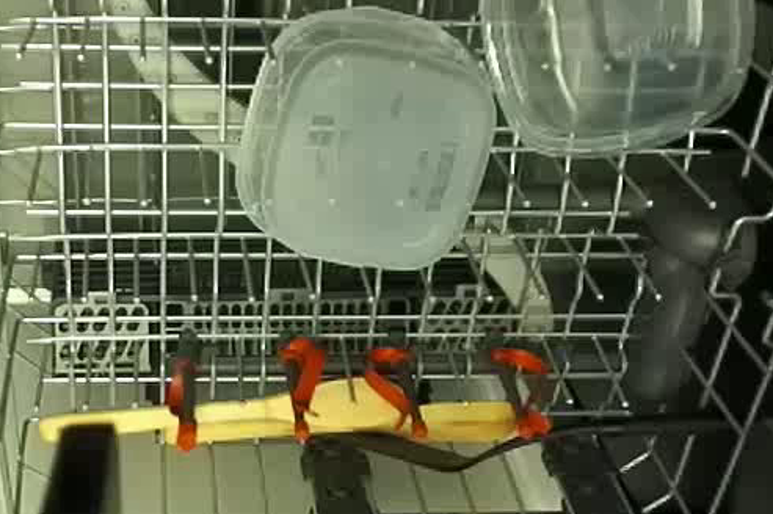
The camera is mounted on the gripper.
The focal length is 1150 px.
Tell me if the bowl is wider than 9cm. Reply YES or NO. YES
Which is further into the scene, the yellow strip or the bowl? yellow strip
